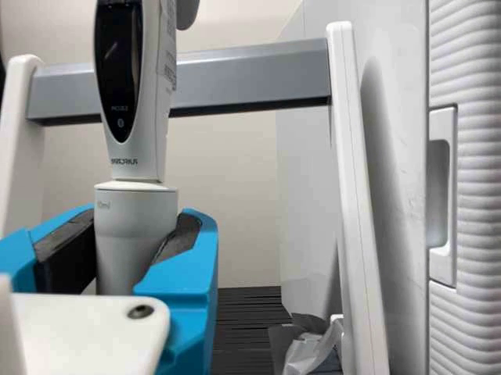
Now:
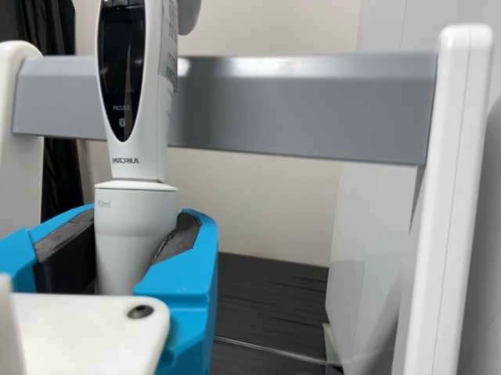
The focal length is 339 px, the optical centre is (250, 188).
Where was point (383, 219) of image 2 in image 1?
[316, 188]
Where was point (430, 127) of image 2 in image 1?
[330, 76]
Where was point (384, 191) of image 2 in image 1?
[313, 168]
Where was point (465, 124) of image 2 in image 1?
[347, 69]
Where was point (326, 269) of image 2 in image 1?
[278, 287]
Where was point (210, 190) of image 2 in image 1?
hidden
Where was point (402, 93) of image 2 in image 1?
[311, 59]
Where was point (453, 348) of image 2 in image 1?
[366, 193]
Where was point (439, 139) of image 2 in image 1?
[335, 79]
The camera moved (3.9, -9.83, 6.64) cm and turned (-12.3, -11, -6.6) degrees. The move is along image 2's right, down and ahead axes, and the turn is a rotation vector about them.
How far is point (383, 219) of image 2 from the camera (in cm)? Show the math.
In image 1: (316, 188)
Lens distortion: small
Without the rotation = (316, 188) rotated by (12.3, 11, 6.6) degrees = (393, 124)
Shift in y = 124 - 219 = -95 px
Pixels from centre = 124 - 188 = -64 px
Depth = (focal length · move down - pixels from centre · move ahead) / shift = (339 · (-9.83) - (-64) · 6.64) / (-95) = (-3332.37 - (-424.96)) / (-95) = -2907.41 / (-95) = 30.6 cm
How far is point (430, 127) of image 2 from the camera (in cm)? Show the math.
In image 1: (330, 76)
Lens distortion: small
Without the rotation = (330, 76) rotated by (12.3, 11, 6.6) degrees = (436, -9)
Shift in y = -9 - 127 = -136 px
Pixels from centre = -9 - 188 = -197 px
Depth = (focal length · move down - pixels from centre · move ahead) / shift = (339 · (-9.83) - (-197) · 6.64) / (-136) = (-3332.37 - (-1308.08)) / (-136) = -2024.29 / (-136) = 14.9 cm
